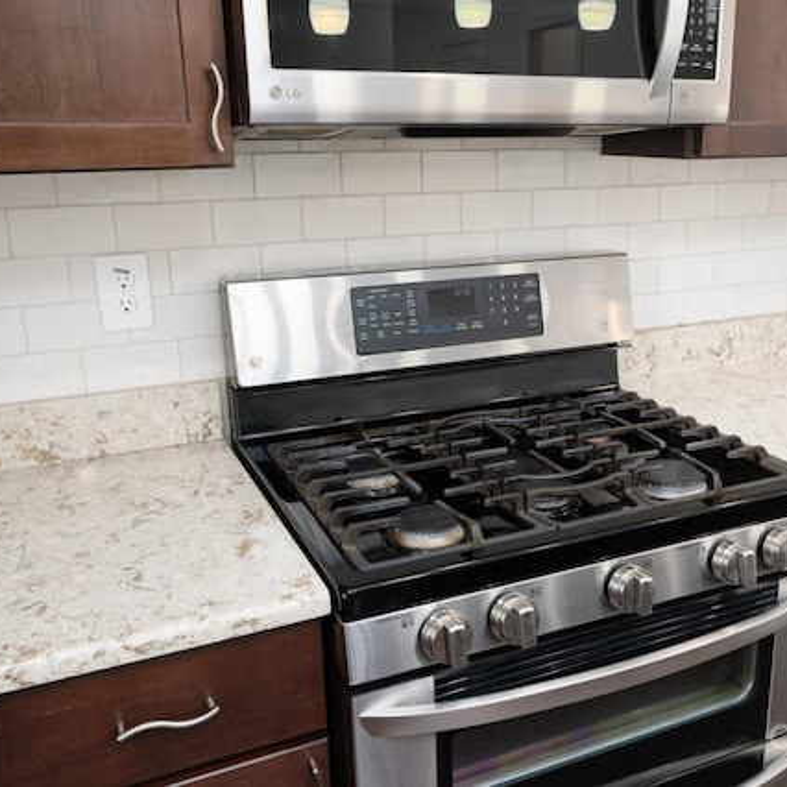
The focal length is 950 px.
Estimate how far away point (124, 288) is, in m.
1.538
